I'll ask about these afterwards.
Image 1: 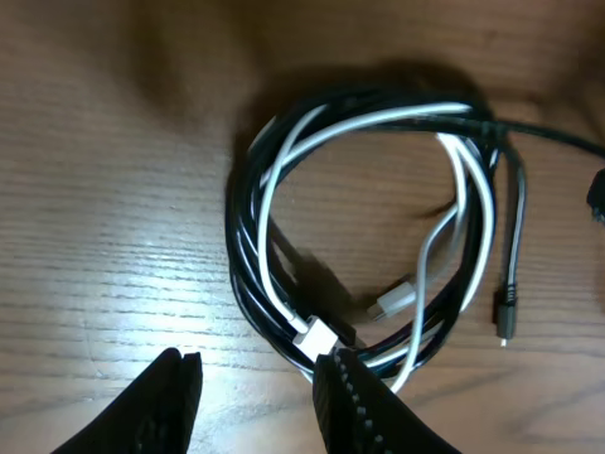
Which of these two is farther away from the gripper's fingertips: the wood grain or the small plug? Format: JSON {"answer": "small plug"}
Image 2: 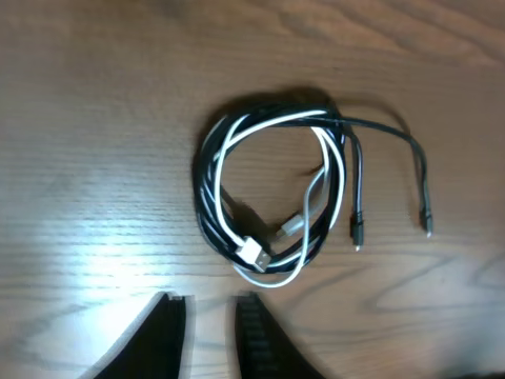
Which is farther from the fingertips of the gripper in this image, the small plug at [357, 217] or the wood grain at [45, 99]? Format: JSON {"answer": "small plug"}
